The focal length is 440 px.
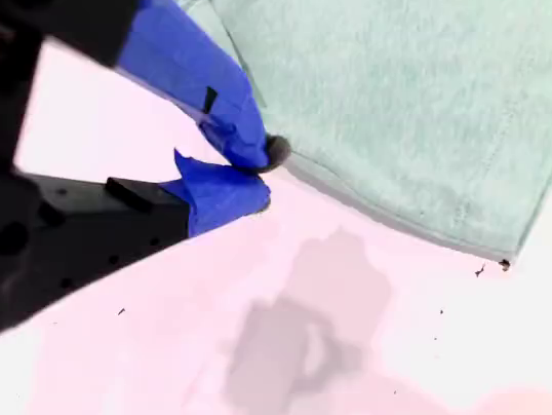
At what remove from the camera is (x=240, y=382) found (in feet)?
0.57

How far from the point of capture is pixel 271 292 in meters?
0.18

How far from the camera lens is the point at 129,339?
210 millimetres

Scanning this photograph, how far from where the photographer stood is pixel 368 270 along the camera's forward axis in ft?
0.53

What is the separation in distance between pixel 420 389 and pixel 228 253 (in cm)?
9.6

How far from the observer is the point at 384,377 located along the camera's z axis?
0.484 feet

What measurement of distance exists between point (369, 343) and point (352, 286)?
0.02 metres

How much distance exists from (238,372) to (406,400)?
0.217ft

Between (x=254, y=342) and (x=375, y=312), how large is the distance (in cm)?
5.1

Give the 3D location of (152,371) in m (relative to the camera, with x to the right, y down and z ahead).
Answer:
(-0.053, 0.078, 0.199)

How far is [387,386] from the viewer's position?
146 millimetres

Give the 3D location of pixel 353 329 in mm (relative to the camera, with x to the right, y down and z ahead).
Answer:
(28, 48, 157)

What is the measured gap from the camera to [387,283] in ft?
0.51

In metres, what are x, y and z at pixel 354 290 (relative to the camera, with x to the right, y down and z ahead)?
(0.029, 0.033, 0.161)

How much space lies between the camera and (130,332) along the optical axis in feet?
0.69

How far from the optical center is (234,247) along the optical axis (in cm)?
19.5
